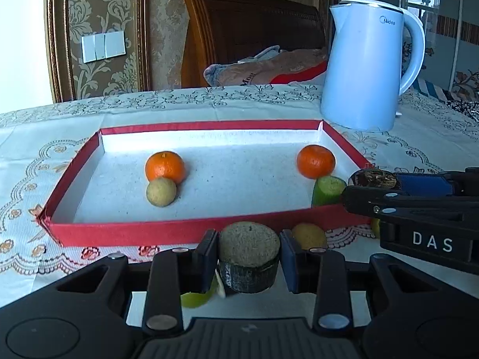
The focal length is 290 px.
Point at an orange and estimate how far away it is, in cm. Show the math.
Location: (165, 164)
Endpoints: (145, 165), (185, 168)
Apparent size = sqrt((185 - 145)^2 + (168 - 165)^2) = 40 px
True size: about 4.2 cm
Distance from the camera = focal length * true size / apparent size = 290 * 4.2 / 40 = 30.4 cm
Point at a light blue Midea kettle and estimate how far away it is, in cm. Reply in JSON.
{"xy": [365, 81], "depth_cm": 46.3}
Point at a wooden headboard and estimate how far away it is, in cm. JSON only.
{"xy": [233, 24], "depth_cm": 136.2}
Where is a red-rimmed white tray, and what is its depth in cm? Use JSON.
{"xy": [242, 171], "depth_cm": 34.1}
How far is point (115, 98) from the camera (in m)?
0.599
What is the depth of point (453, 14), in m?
2.498
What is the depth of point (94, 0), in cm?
76.1
